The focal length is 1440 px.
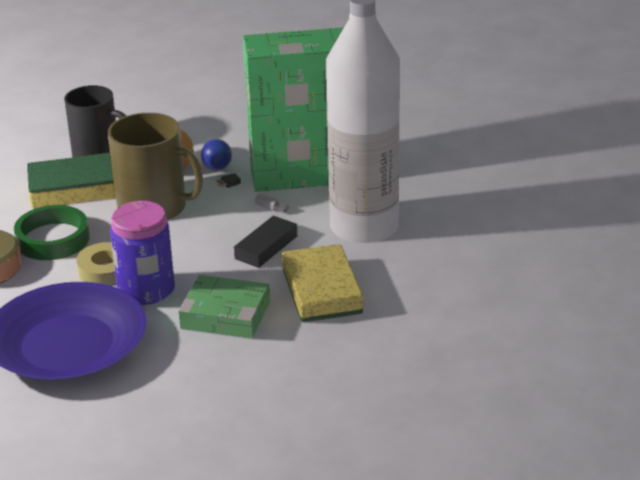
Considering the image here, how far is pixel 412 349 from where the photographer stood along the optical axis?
1.62m

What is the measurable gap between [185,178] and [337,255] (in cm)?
30.9

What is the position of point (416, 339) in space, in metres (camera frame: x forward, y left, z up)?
(1.638, -0.110, -0.113)

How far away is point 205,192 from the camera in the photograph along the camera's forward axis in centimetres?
191.5

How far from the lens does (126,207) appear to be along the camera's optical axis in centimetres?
168.3

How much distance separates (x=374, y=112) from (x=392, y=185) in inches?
4.50

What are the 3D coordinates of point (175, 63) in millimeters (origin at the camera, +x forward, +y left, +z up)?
(2236, 225, 275)

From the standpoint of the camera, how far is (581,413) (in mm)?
1525

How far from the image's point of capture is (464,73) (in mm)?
2185

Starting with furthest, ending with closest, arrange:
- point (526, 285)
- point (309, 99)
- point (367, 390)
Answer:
point (309, 99) → point (526, 285) → point (367, 390)

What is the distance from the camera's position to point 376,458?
58.03 inches

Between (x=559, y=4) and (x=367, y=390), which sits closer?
(x=367, y=390)

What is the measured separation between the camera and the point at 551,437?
149.4 centimetres

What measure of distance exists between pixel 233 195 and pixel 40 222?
25.4 centimetres

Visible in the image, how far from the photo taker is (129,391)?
5.160 ft

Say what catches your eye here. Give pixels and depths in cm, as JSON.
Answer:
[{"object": "sponge", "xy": [70, 180], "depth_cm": 189.1}, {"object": "plate", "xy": [68, 329], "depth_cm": 166.3}]

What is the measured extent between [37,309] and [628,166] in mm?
813

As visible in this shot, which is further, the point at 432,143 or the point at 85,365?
the point at 432,143
